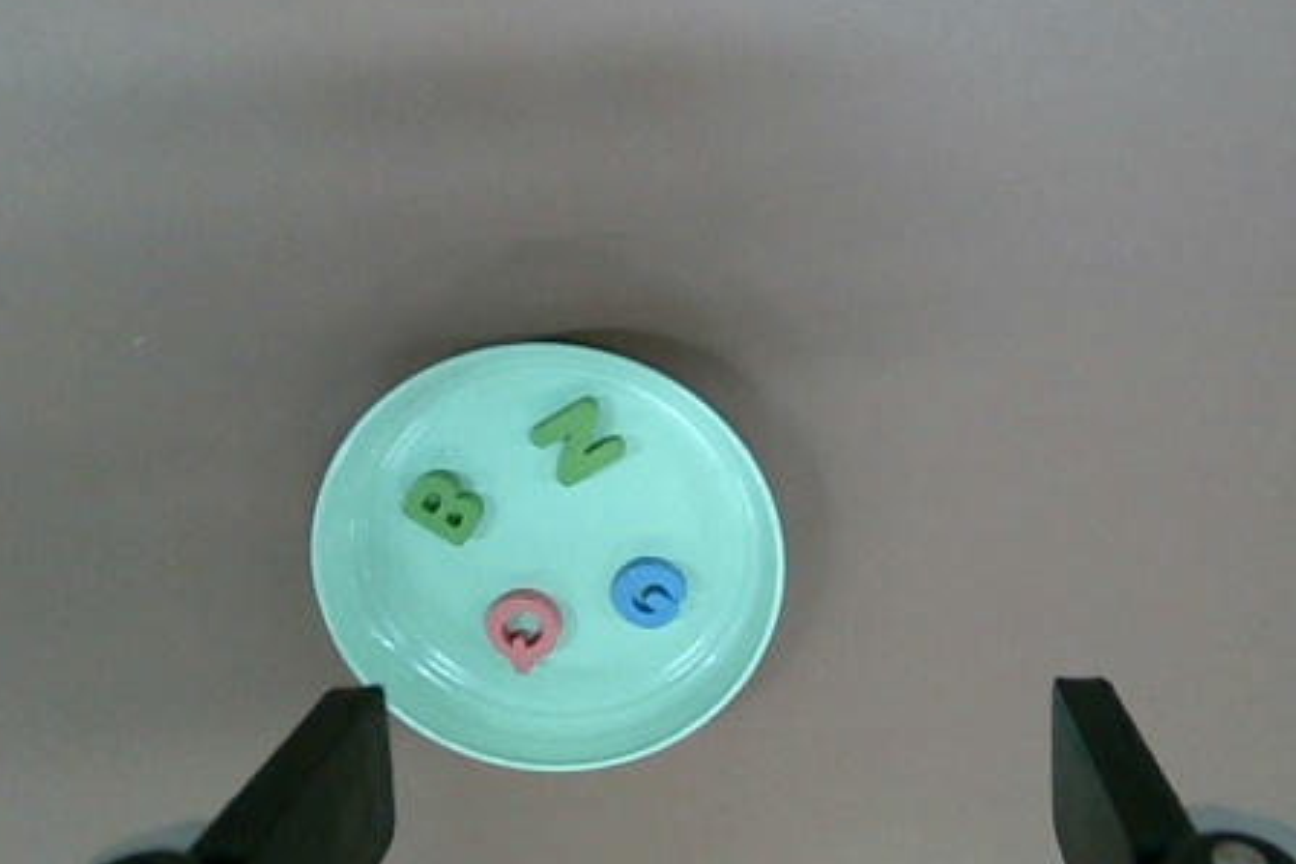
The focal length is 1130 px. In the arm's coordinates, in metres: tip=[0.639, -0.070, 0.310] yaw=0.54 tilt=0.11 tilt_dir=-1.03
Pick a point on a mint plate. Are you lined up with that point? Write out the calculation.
Mint plate: pixel (384, 607)
Where the gripper would land: (760, 265)
Error right in the image ≈ -0.167 m
Error up in the image ≈ -0.146 m
Image right, in the arm's axes = (cos(yaw), sin(yaw)) = (cos(0.54), sin(0.54)) = (0.858, 0.514)
Image up, in the arm's axes = (-sin(yaw), cos(yaw)) = (-0.514, 0.858)
Move = error right × image right + error up × image up = -0.167 × (0.858, 0.514) + (-0.146) × (-0.514, 0.858) = (-0.068, -0.211) m
Target = tip + move = (0.639, -0.070) + (-0.068, -0.211) = (0.571, -0.281) m
Length of the move = √((-0.068)² + (-0.211)²) = 0.222 m
Lined up (within 0.02 m)? 0.222 ≥ 0.02, so no
